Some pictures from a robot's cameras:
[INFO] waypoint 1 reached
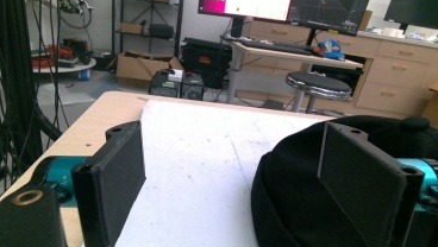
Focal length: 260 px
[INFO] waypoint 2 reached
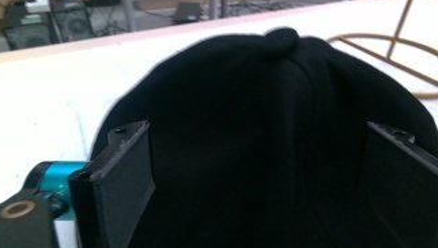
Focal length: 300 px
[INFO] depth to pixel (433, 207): 7 cm
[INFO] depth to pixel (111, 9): 244 cm
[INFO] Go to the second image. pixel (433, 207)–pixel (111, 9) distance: 273 cm
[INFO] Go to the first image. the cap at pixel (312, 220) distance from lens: 17 cm
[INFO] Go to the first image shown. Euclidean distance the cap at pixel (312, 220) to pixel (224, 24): 307 cm
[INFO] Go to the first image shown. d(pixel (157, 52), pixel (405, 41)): 261 cm
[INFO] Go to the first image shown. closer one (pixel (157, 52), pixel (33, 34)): pixel (33, 34)
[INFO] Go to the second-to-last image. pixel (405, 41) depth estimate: 263 cm
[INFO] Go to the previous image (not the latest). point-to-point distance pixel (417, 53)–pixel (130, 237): 332 cm
